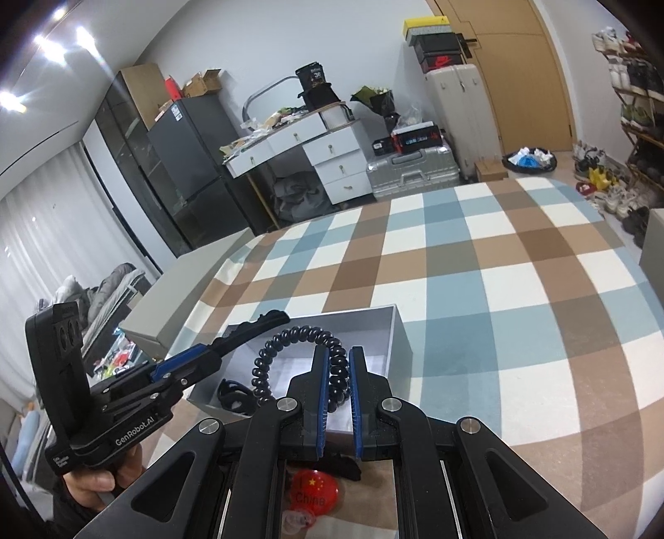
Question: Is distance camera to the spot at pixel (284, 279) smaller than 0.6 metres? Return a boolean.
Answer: True

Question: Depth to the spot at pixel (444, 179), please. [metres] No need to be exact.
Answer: Around 1.15 metres.

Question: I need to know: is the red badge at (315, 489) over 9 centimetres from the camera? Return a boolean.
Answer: True

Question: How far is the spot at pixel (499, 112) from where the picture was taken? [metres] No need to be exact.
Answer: Around 1.26 metres.

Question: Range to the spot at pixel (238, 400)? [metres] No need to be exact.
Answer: Around 0.20 metres.

